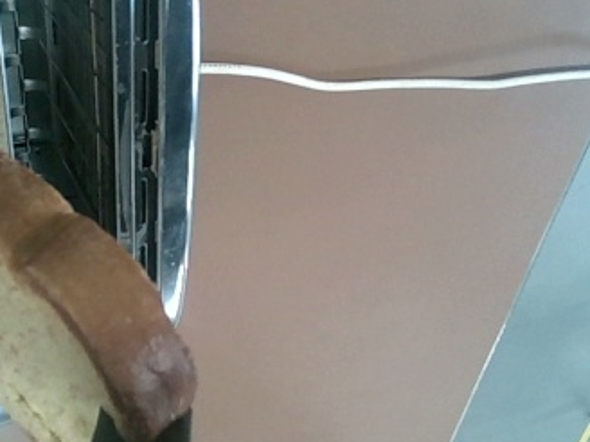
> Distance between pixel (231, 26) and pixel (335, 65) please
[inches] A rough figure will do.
4 in
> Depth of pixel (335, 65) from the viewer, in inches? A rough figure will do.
20 in
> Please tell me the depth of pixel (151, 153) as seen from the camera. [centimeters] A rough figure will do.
26 cm
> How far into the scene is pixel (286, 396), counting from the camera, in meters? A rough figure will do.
0.70 m
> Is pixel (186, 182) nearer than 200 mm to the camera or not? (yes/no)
no
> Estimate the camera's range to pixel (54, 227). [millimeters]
144 mm
